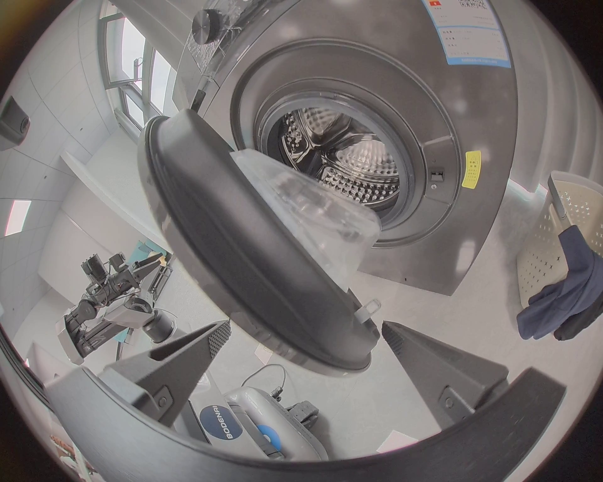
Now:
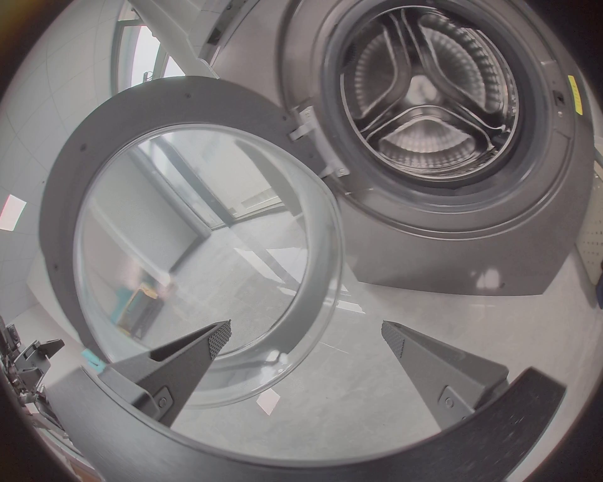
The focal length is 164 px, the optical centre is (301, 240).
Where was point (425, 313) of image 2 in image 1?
[354, 285]
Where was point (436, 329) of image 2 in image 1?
[358, 297]
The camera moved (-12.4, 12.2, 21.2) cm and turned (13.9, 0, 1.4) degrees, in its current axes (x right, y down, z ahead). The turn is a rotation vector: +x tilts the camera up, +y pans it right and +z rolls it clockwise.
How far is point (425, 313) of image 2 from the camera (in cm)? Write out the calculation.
Same point in image 1: (354, 285)
Lens distortion: too large to triangulate
Depth ≈ 36.8 cm
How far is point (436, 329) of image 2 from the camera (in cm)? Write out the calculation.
Same point in image 1: (358, 297)
Lens distortion: too large to triangulate
Depth ≈ 31.9 cm
